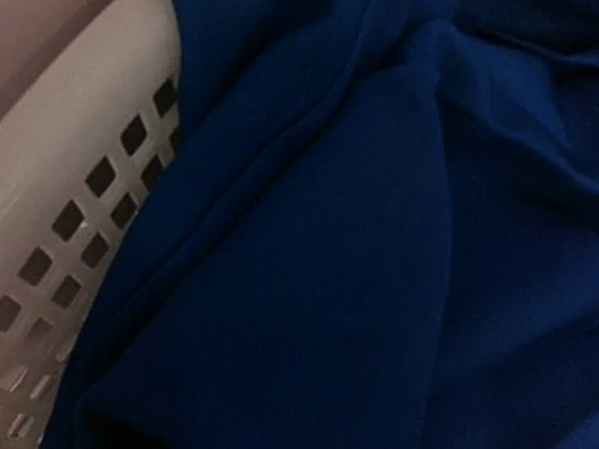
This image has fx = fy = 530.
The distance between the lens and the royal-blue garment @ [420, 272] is four inches.
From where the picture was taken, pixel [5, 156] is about three inches away.
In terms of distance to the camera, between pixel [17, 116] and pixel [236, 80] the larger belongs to pixel [236, 80].
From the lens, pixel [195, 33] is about four inches away.
